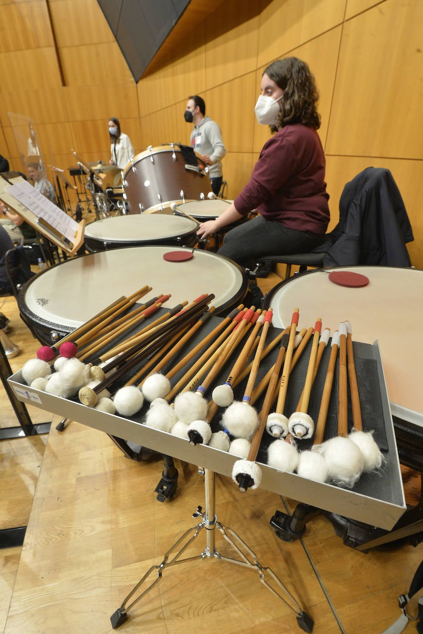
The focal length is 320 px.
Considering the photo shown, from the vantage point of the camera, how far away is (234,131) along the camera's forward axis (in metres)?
3.62

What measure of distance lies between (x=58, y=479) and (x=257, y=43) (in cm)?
371

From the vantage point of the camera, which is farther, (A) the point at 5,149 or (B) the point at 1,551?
(A) the point at 5,149

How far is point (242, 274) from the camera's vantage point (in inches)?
43.9

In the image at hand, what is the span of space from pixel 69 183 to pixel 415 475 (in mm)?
4986

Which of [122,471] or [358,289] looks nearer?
[358,289]

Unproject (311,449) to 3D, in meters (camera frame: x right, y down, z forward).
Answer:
(0.14, 0.18, 0.43)

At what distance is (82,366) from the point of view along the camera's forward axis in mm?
512

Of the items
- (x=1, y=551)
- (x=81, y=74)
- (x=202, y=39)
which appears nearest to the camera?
(x=1, y=551)

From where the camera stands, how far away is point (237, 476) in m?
0.40

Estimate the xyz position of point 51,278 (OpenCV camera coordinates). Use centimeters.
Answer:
(-56, -14, 111)

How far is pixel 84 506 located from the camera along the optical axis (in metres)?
1.15

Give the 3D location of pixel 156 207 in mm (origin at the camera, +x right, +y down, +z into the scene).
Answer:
(-418, -828, 2406)

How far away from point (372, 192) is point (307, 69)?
0.62 meters

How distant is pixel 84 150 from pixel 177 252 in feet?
24.9

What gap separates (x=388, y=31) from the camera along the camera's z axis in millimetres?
1648

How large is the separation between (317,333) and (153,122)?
25.1 ft

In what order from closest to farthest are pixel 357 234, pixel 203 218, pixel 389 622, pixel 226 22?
1. pixel 389 622
2. pixel 357 234
3. pixel 203 218
4. pixel 226 22

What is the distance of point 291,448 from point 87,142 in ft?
28.2

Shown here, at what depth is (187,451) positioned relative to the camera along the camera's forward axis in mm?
449

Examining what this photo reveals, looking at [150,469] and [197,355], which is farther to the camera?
[150,469]

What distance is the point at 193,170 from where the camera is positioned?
2578mm

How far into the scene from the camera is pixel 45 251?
99.0 inches
